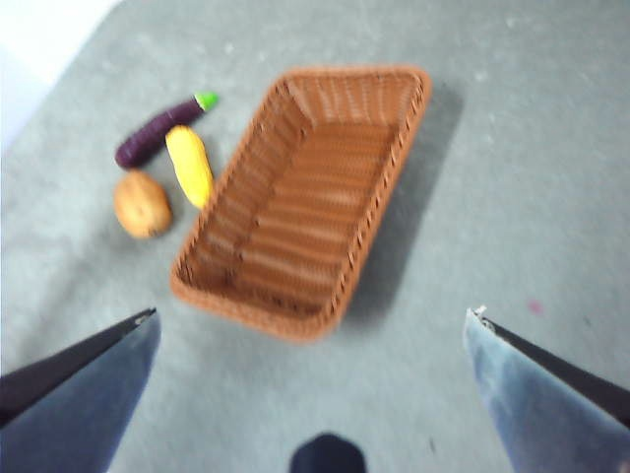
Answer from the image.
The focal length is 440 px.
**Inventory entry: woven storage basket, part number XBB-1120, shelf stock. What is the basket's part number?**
The basket's part number is XBB-1120.

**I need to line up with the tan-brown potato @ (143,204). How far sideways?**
210 mm to the left

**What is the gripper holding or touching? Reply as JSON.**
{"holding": null, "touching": null}

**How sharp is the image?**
Slightly blurry, soft focus.

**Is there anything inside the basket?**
No, the basket is empty.

